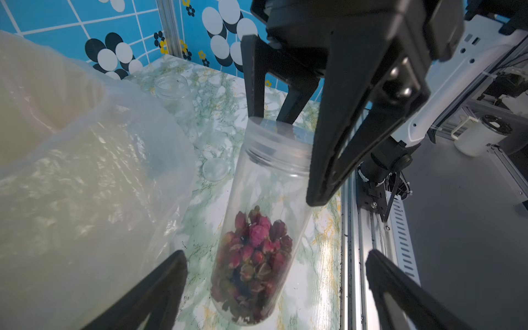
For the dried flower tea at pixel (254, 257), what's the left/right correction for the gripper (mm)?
Maybe 12 millimetres to the left.
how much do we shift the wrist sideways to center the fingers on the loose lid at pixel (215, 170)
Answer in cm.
13 centimetres to the left or so.
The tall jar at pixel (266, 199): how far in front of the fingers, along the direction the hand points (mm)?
About 23 millimetres, forward only.
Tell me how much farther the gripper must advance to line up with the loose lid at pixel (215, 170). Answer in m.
0.31 metres or so.
